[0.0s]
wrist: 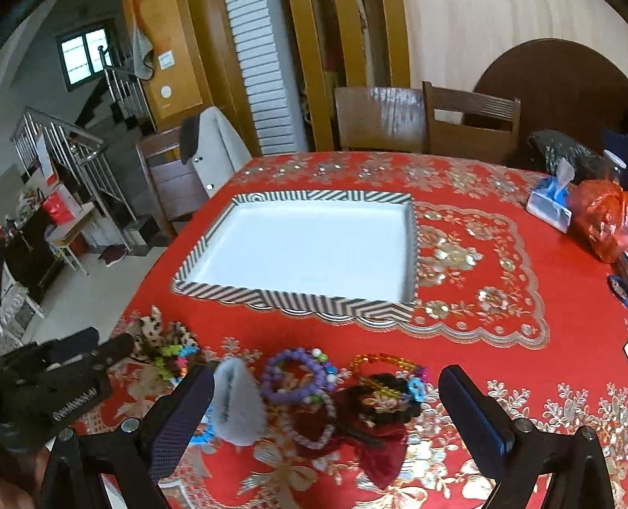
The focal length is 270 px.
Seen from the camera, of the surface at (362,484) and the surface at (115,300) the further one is the surface at (115,300).
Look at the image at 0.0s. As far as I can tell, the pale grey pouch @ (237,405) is 21 cm from the camera.
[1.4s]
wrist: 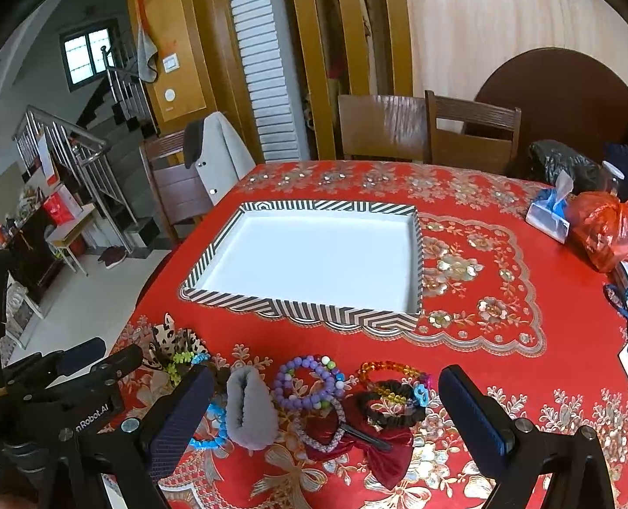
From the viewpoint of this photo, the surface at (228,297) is 34 cm away.
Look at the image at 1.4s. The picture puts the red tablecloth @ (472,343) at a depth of 27 cm.
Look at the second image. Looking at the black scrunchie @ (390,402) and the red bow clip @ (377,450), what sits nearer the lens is the red bow clip.
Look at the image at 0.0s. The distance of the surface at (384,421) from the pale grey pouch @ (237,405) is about 14 cm.
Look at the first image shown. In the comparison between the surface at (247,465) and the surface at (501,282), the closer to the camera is the surface at (247,465).
